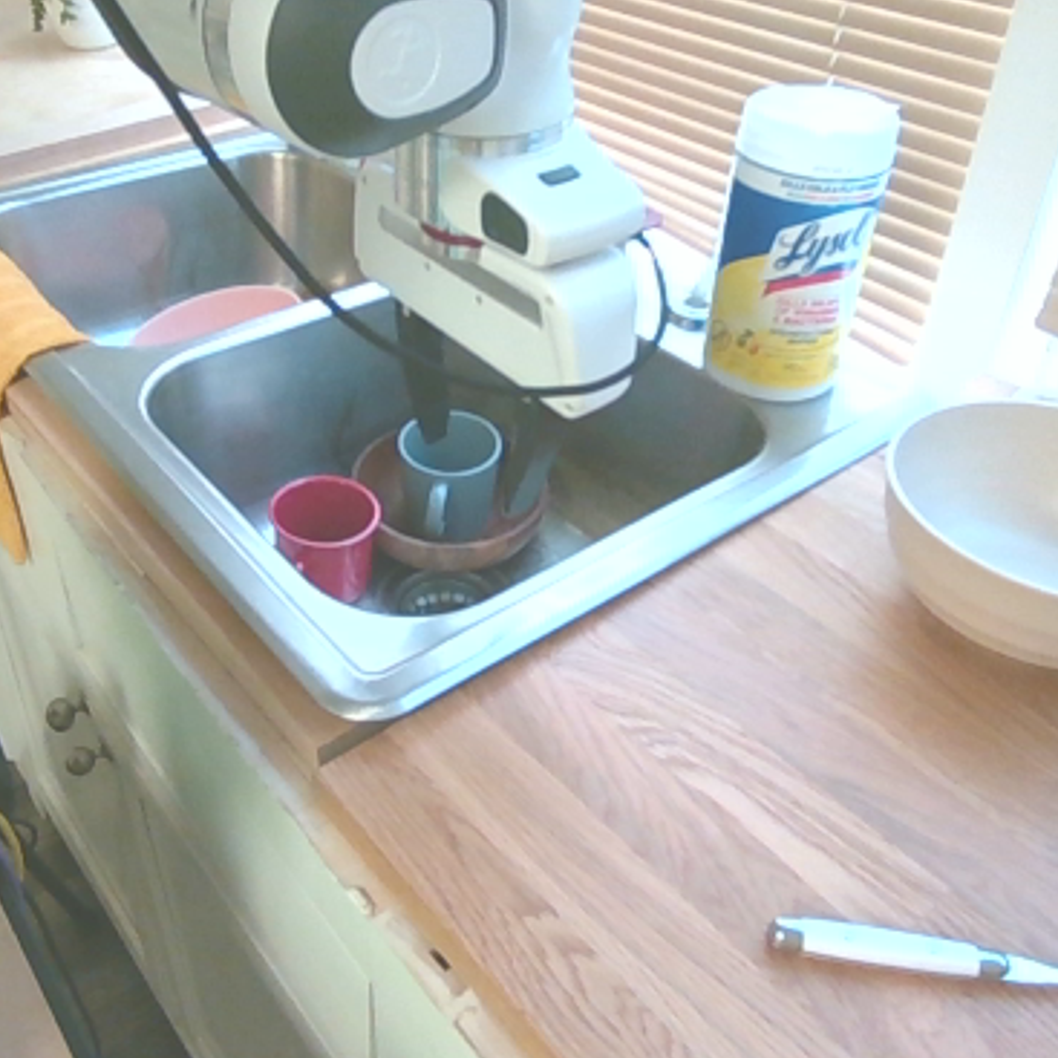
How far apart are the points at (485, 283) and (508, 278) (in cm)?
2.1
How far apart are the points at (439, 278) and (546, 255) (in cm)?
11.3
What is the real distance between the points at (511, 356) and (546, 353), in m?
0.029
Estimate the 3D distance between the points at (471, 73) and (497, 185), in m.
0.066
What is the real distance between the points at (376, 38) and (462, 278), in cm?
17.6
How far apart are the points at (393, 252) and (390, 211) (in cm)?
2.2
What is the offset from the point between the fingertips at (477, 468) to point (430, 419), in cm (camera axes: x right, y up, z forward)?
-2.7, 3.0, 1.5
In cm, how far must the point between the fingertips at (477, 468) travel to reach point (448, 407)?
4.5
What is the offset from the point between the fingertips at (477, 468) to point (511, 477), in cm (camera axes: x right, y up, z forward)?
1.6, -0.5, -5.0
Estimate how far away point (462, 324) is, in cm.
59.4
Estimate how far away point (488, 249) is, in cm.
53.2
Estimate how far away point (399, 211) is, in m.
0.613
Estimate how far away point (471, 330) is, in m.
0.589
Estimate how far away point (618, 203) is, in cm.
51.0
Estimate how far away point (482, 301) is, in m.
0.571
